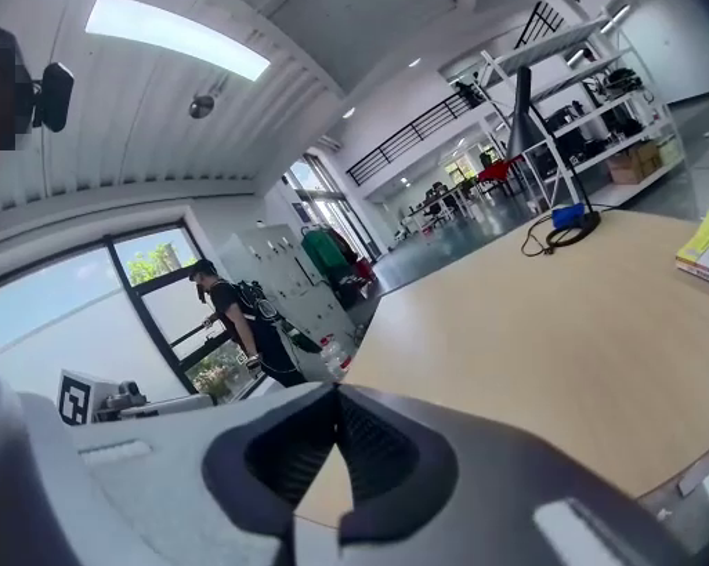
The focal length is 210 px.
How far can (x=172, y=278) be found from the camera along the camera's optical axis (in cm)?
168.9

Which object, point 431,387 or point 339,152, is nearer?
point 431,387

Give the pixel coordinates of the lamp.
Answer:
(524, 101)

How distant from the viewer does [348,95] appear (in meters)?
1.921

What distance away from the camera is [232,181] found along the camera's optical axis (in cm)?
244.4

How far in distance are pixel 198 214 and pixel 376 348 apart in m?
2.402

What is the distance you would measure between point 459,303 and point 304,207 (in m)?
3.815

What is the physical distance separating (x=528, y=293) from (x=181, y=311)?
2463mm

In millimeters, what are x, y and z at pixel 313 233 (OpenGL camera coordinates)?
(-621, 746, -3078)

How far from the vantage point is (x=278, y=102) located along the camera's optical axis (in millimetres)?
1691

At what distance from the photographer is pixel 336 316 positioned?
8.099ft

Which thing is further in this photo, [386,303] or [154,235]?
[154,235]

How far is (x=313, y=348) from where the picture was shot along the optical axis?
1.884 m

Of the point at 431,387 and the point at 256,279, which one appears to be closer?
the point at 431,387

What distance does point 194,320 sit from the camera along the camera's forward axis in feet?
5.705

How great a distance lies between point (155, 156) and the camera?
1.241m

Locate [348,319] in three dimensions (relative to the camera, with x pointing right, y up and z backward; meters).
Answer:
(-0.067, -0.471, -2.663)

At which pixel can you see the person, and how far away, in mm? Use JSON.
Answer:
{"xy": [234, 315], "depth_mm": 1445}

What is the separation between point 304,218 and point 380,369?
11.822 ft
